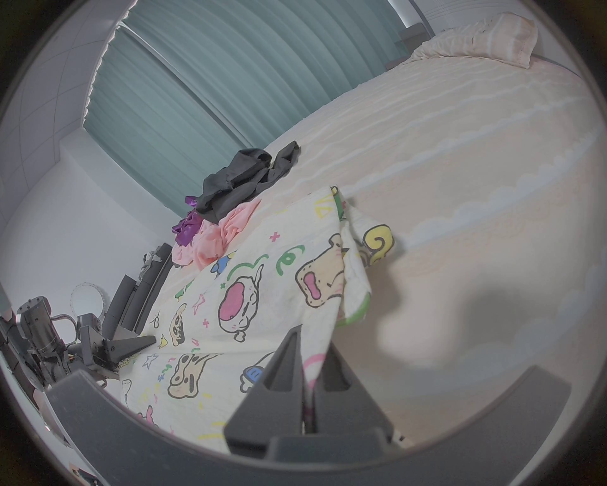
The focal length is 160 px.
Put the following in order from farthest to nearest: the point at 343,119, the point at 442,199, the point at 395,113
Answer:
1. the point at 343,119
2. the point at 395,113
3. the point at 442,199

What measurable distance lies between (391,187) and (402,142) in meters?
0.08

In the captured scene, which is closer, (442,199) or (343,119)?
(442,199)

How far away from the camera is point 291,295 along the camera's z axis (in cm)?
8.0

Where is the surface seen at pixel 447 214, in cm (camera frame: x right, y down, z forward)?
(8.8, -1.8, 7.9)

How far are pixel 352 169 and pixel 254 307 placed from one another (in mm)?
167

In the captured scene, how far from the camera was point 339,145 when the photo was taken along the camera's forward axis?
0.24m

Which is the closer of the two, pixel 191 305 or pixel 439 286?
pixel 439 286

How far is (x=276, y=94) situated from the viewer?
3.408 ft

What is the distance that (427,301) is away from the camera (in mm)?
64

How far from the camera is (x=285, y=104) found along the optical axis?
1.10 metres

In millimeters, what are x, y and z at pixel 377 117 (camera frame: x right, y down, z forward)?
(129, -217, 224)

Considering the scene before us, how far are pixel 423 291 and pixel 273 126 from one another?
1.62 metres

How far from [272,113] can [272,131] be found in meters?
0.16

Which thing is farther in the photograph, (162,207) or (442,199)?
(162,207)

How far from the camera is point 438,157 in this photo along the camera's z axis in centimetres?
10.3

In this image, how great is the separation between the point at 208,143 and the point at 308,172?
172.2cm

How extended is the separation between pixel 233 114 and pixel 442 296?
173.2 centimetres

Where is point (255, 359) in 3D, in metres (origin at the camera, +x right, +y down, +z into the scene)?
(-0.028, 0.067, 0.080)

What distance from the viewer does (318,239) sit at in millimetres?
84

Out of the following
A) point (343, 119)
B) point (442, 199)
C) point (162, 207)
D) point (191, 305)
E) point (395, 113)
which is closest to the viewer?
point (442, 199)

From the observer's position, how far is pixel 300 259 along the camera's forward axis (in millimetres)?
84

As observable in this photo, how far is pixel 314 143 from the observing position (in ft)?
1.08
